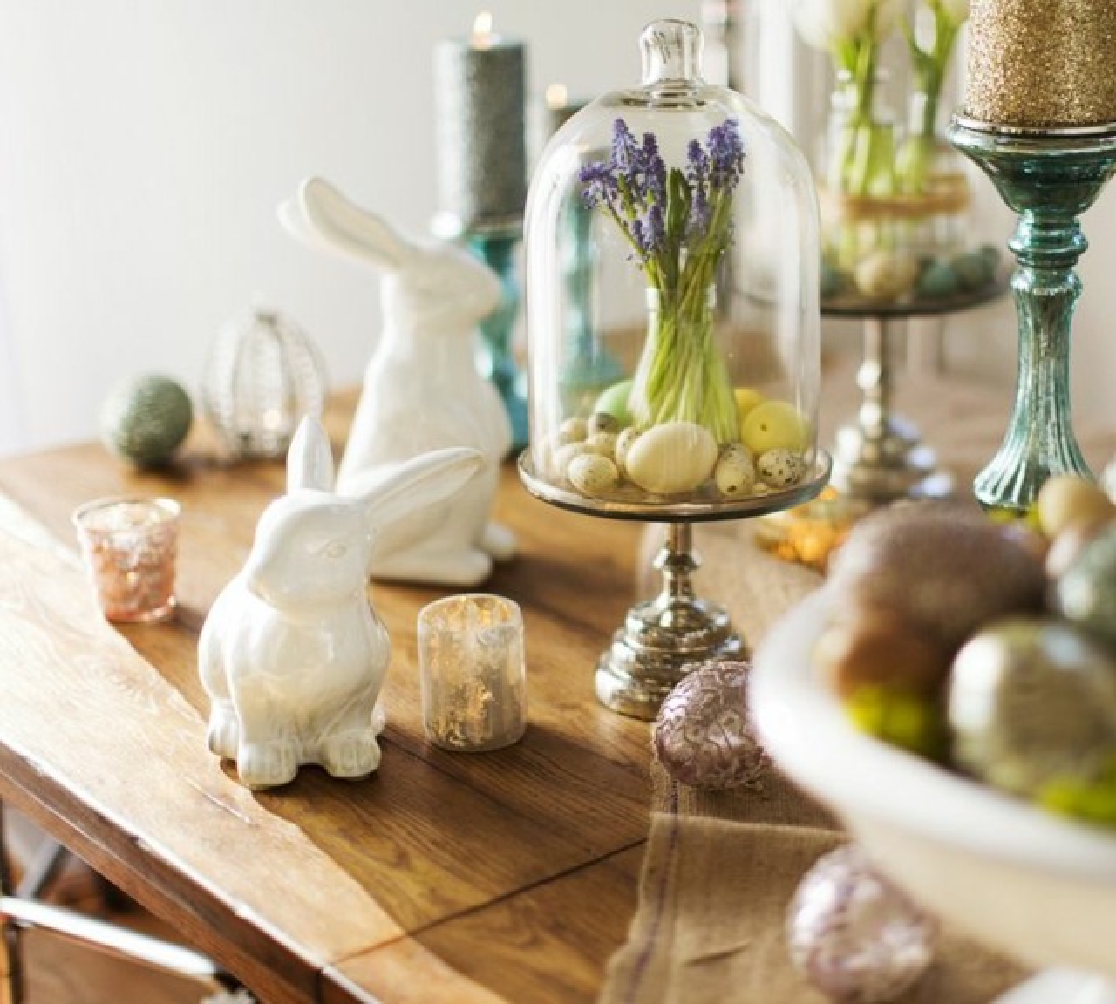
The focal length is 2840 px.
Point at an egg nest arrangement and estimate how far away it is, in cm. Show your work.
Location: (680, 454)
Edge pixels: (548, 454), (809, 447)
Size in the image = √((809 - 548)² + (454 - 447)²) = 261 px
True size ≈ 12.9 cm
Depth = focal length × true size / size in the image = 2840 × 12.9 / 261 = 140.4 cm
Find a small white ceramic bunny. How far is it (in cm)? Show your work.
Location: (419, 384)
Edge pixels: (325, 182), (468, 583)
Size in the image = √((468 - 325)² + (583 - 182)²) = 426 px
True size ≈ 24.1 cm
Depth = focal length × true size / size in the image = 2840 × 24.1 / 426 = 160.7 cm
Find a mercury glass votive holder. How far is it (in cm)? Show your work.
Location: (473, 671)
Edge pixels: (468, 593), (476, 752)
Size in the image = √((476 - 468)² + (752 - 593)²) = 159 px
True size ≈ 7.8 cm
Depth = focal length × true size / size in the image = 2840 × 7.8 / 159 = 139.3 cm
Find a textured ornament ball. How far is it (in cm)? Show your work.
Location: (857, 931)
Edge pixels: (811, 868), (902, 992)
Size in the image = √((902 - 811)² + (992 - 868)²) = 154 px
True size ≈ 6.3 cm
Depth = focal length × true size / size in the image = 2840 × 6.3 / 154 = 116.2 cm
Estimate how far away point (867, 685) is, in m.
1.066
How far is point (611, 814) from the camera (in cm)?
133.0
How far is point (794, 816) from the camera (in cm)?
131.9
